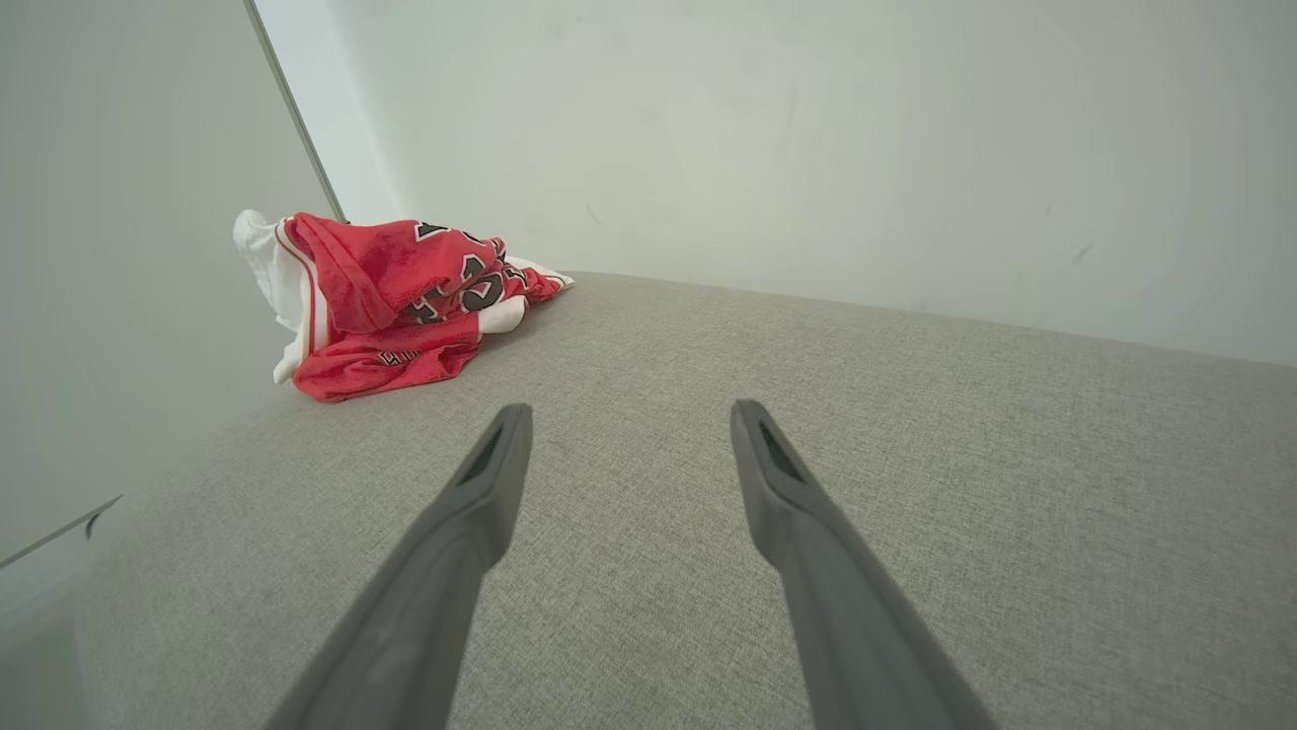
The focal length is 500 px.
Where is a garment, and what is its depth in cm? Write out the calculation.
Position in the image: (389, 292)
Edges: (394, 389), (405, 221)
Span in pixels = √((405 - 394)² + (389 - 221)²) = 168 px
Actual span ≈ 12.3 cm
Distance = focal length · actual span / span in pixels = 500 · 12.3 / 168 = 36.6 cm
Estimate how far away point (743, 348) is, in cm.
32.9
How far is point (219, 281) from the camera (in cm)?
86.8
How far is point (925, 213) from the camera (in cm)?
47.8
